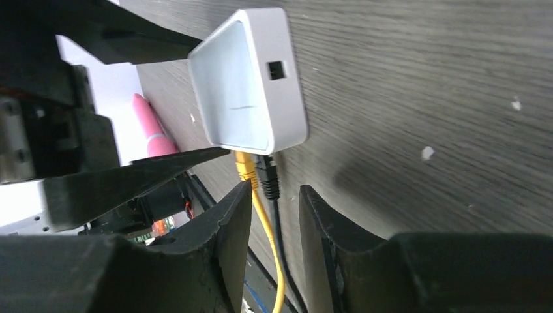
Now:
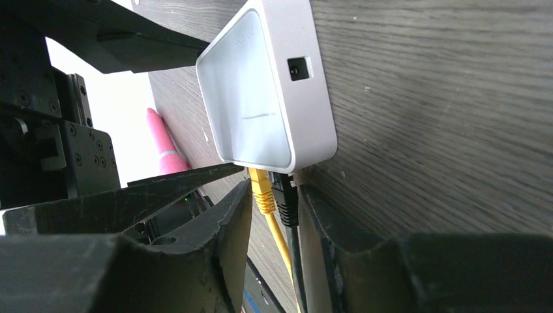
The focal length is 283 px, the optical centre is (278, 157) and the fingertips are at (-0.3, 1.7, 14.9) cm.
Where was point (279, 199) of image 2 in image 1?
[262, 176]
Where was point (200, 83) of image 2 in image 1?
[191, 74]
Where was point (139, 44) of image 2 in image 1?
[140, 41]
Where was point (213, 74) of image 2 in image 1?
[203, 69]
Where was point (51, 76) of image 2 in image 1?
[63, 69]
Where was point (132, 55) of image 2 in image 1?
[132, 50]
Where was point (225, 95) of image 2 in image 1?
[213, 88]
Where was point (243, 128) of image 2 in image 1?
[229, 116]
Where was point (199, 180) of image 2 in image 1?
[191, 160]
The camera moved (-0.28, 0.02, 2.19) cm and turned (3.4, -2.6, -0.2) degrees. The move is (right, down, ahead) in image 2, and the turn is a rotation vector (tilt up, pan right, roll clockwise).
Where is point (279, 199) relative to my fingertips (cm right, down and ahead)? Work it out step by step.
Same point in image 1: (262, 176)
Lens distortion: small
With the camera's turn undone = (262, 176) rotated by (-3.4, 2.6, 0.2) degrees = (275, 193)
Parallax in y = 193 − 199 = -6 px, too small to triangulate
Estimated depth ≈ 14.9 cm
Right of the camera = (x − centre x) × depth / focal length = (279 − 278) × 14.9 / 283 = 0.1 cm
Down from the camera = (y − centre y) × depth / focal length = (199 − 157) × 14.9 / 283 = 2.2 cm
From the fingertips = (right, down, depth) − fingertips = (0.1, 2.2, 14.9) − (-0.3, 1.7, 14.9) = (0.4, 0.5, 0.0) cm
Would closing now pinch that exact spot? yes
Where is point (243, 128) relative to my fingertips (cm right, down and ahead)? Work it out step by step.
Same point in image 1: (229, 116)
Lens distortion: small
With the camera's turn undone = (229, 116) rotated by (-3.4, 2.6, 0.2) degrees = (243, 133)
Parallax in y = 133 − 128 = 5 px, too small to triangulate
Estimated depth ≈ 14.6 cm
Right of the camera = (x − centre x) × depth / focal length = (243 − 278) × 14.6 / 283 = -1.8 cm
Down from the camera = (y − centre y) × depth / focal length = (128 − 157) × 14.6 / 283 = -1.5 cm
From the fingertips = (right, down, depth) − fingertips = (-1.8, -1.5, 14.6) − (-0.3, 1.7, 14.9) = (-1.5, -3.2, -0.3) cm
Would closing now pinch that exact spot? no
